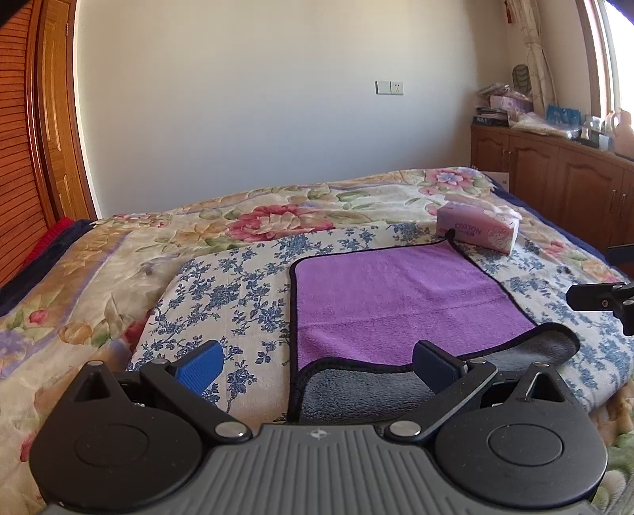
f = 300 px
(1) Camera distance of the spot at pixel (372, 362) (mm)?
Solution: 270 mm.
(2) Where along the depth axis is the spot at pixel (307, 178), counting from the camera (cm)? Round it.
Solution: 166 cm.
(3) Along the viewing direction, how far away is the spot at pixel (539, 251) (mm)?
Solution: 443 mm.
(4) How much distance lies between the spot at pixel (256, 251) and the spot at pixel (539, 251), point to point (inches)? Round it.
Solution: 21 in.
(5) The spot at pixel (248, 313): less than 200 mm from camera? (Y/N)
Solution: N.
